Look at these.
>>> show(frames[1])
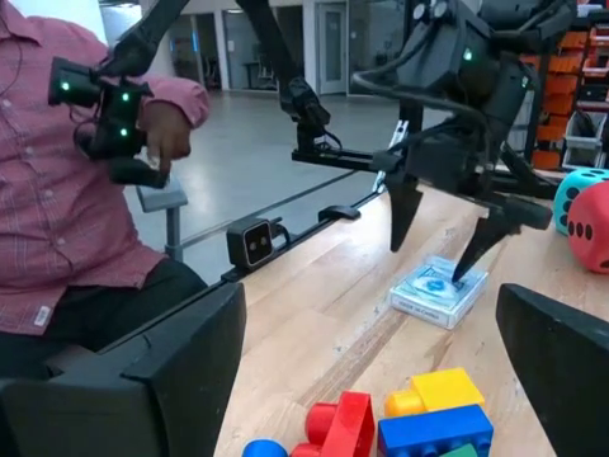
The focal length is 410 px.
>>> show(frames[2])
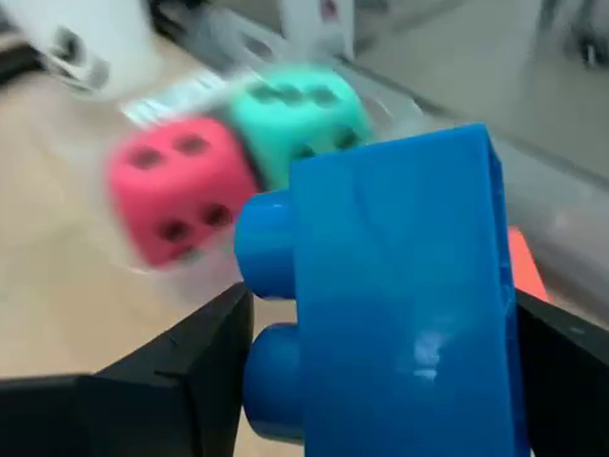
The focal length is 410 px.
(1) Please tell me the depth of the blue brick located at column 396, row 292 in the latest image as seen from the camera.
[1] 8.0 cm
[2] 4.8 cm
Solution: [1] 8.0 cm
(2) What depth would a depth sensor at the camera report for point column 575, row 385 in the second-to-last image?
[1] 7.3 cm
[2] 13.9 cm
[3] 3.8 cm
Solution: [1] 7.3 cm
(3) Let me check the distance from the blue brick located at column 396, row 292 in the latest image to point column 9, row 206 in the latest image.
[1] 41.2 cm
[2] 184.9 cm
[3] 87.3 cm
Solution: [1] 41.2 cm
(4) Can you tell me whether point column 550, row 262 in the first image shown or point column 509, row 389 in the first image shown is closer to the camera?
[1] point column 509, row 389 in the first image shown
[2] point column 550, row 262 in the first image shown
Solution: [1] point column 509, row 389 in the first image shown
